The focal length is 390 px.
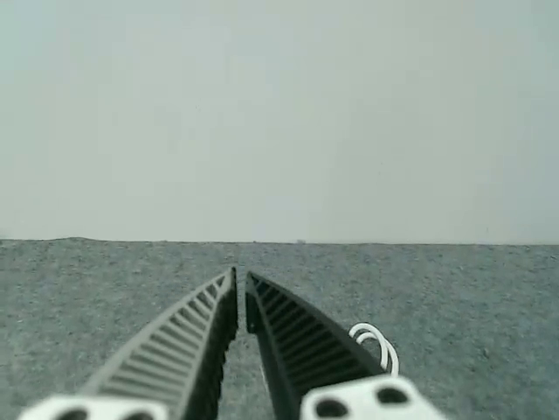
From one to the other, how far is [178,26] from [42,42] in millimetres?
141

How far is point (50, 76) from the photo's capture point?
42.5 centimetres

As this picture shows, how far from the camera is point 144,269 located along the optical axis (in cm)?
42.0

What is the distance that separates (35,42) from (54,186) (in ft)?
0.527

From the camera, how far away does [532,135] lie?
21.40 inches

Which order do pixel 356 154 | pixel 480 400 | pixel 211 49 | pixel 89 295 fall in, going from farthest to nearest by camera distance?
pixel 356 154 > pixel 211 49 > pixel 89 295 > pixel 480 400

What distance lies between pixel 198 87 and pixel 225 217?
0.168 m

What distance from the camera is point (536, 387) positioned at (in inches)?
13.80

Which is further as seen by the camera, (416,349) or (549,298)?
(549,298)

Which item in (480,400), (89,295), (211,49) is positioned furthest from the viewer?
(211,49)

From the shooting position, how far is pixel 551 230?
0.632 m

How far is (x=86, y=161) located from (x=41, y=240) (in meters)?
0.103

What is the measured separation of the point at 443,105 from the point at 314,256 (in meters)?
0.256

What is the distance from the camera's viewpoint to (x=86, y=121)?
1.479 feet

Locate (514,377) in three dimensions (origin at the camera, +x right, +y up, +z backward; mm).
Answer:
(214, -149, -357)

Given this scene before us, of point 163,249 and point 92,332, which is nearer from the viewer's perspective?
point 92,332

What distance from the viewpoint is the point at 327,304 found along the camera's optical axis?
405mm

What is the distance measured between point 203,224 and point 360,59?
28.5 centimetres

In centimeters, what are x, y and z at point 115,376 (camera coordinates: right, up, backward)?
(-3.3, -3.3, -8.1)

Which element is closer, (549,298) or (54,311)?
(54,311)

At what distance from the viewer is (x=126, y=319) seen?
358mm

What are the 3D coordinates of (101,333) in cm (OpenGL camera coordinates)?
(-15.3, -10.4, -34.1)

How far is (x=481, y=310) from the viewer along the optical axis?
0.432 m
